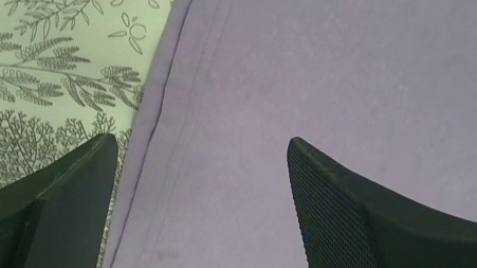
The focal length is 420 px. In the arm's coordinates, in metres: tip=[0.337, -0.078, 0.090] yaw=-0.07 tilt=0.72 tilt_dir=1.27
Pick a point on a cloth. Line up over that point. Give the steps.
Cloth: at (362, 17)
Going straight down, the gripper lands at: (173, 106)
Offset right in the picture ≈ 0.105 m
Offset up in the picture ≈ 0.046 m
Picture right, in the arm's axes = (cos(yaw), sin(yaw)) = (cos(-0.07), sin(-0.07)) = (0.998, -0.070)
Picture up, in the arm's axes = (-sin(yaw), cos(yaw)) = (0.070, 0.998)
Move = offset right × picture right + offset up × picture up = 0.105 × (0.998, -0.070) + 0.046 × (0.070, 0.998) = (0.108, 0.039) m
Goal = tip + move = (0.337, -0.078) + (0.108, 0.039) = (0.445, -0.039) m
Length of the move = √(0.108² + 0.039²) = 0.115 m
Lined up before the move (within 0.02 m)? 0.115 ≥ 0.02, so no
